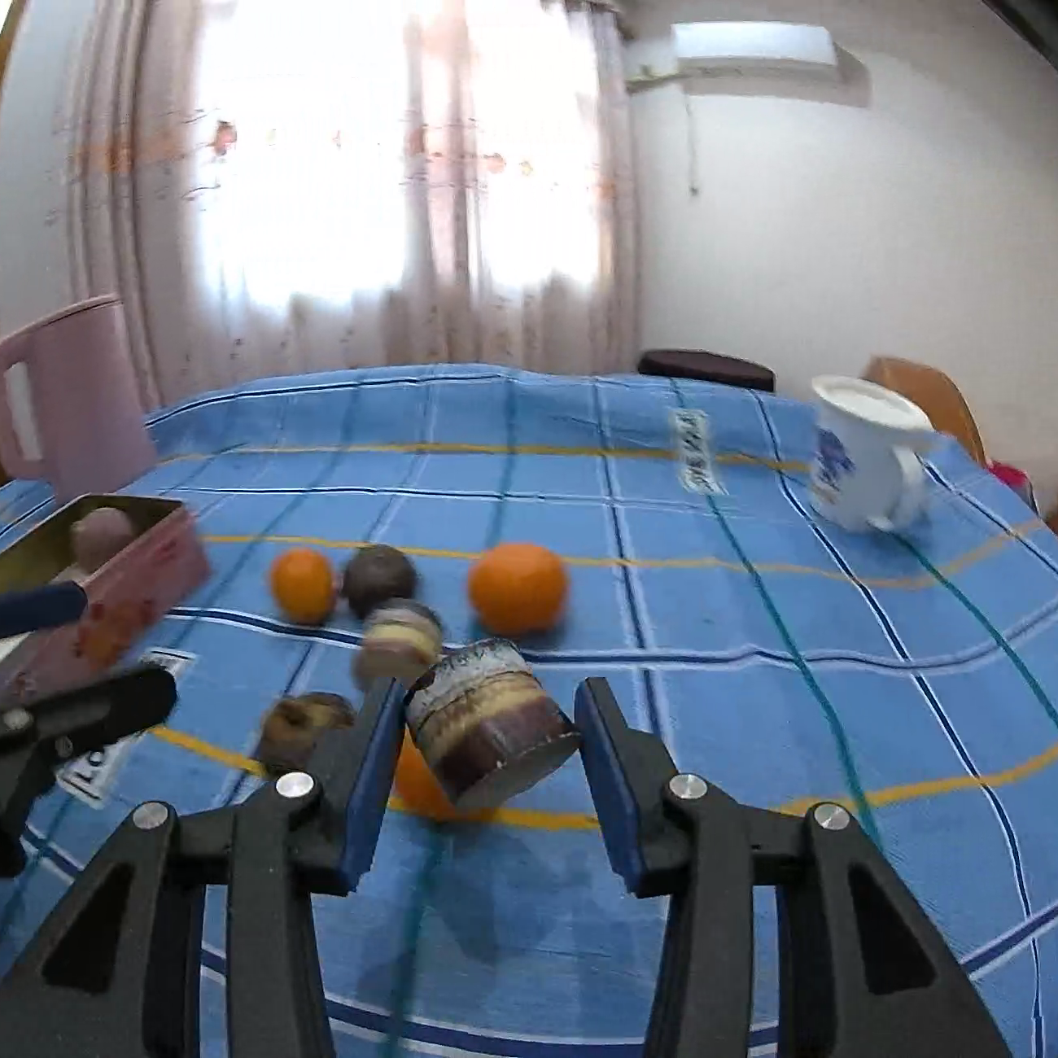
Tell me how wide the cut purple-brown chunk is.
[A] 0.048 m [B] 0.020 m [C] 0.031 m
Answer: [C] 0.031 m
Hey, which is nearer the camera, the white mug or the cut purple-brown chunk?
[A] the white mug [B] the cut purple-brown chunk
Answer: [B] the cut purple-brown chunk
